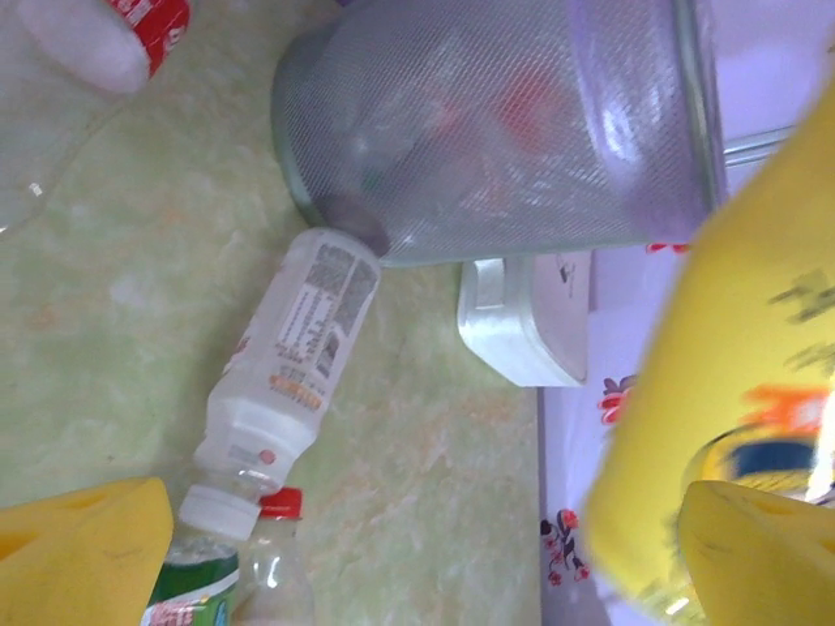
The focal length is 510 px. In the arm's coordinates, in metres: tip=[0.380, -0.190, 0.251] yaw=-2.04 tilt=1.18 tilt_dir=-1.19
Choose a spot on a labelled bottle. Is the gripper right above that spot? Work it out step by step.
Labelled bottle: pixel (279, 600)
Going straight down, the gripper lands: left of the image
Gap right in the image ~ 0.171 m
Gap up in the image ~ -0.090 m
Image right, in the arm's axes = (cos(yaw), sin(yaw)) = (cos(-2.04), sin(-2.04)) = (-0.452, -0.892)
Image up, in the arm's axes = (-sin(yaw), cos(yaw)) = (0.892, -0.452)
Move = gap right * image right + gap up * image up = 0.171 * (-0.452, -0.892) + (-0.090) * (0.892, -0.452) = (-0.158, -0.112) m
New position = tip + move = (0.380, -0.190) + (-0.158, -0.112) = (0.222, -0.302) m
Length of the move = sqrt((-0.158)**2 + (-0.112)**2) = 0.194 m
Lined up (within 0.02 m)? 0.194 >= 0.02, so no
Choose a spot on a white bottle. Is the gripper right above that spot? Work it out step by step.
White bottle: pixel (274, 391)
Going straight down, the gripper lands: left of the image
Gap right in the image ~ 0.114 m
Gap up in the image ~ 0.034 m
Image right, in the arm's axes = (cos(yaw), sin(yaw)) = (cos(-2.04), sin(-2.04)) = (-0.452, -0.892)
Image up, in the arm's axes = (-sin(yaw), cos(yaw)) = (0.892, -0.452)
Move = gap right * image right + gap up * image up = 0.114 * (-0.452, -0.892) + 0.034 * (0.892, -0.452) = (-0.021, -0.117) m
New position = tip + move = (0.380, -0.190) + (-0.021, -0.117) = (0.359, -0.307) m
Length of the move = sqrt((-0.021)**2 + (-0.117)**2) = 0.119 m
Lined up (within 0.02 m)? 0.119 >= 0.02, so no
